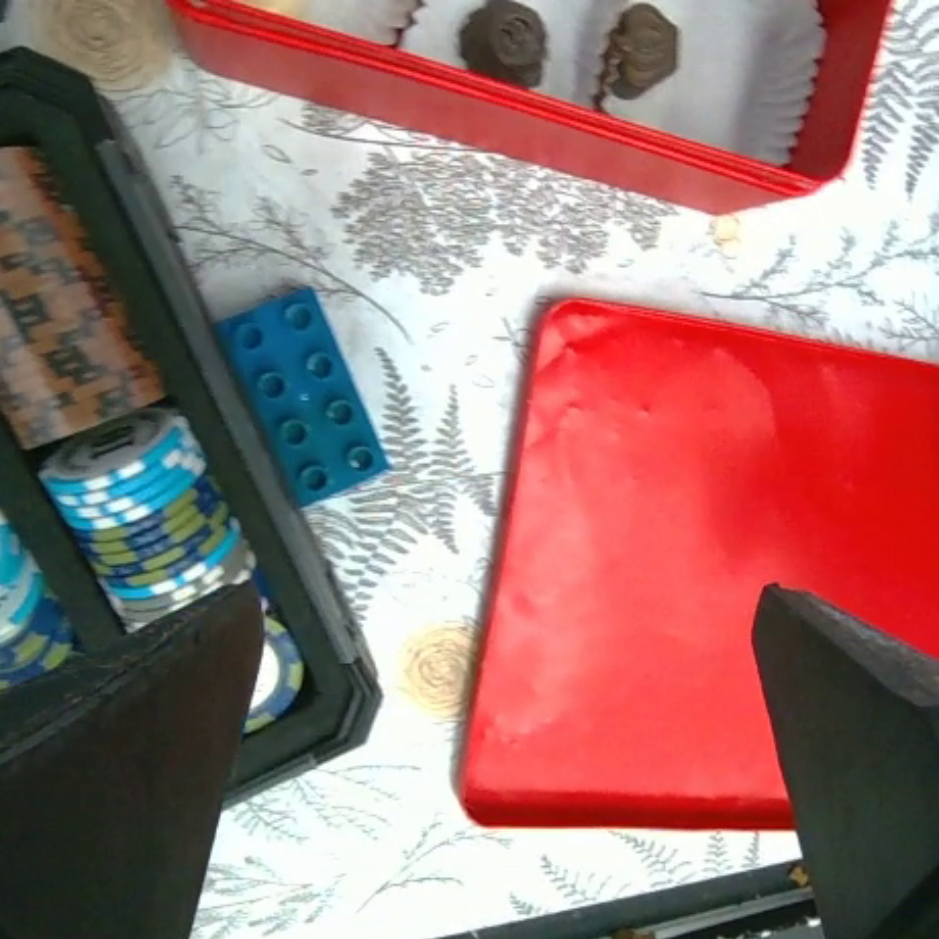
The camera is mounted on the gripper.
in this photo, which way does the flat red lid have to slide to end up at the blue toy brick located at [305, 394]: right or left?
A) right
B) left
B
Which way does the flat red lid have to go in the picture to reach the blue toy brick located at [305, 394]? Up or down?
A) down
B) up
B
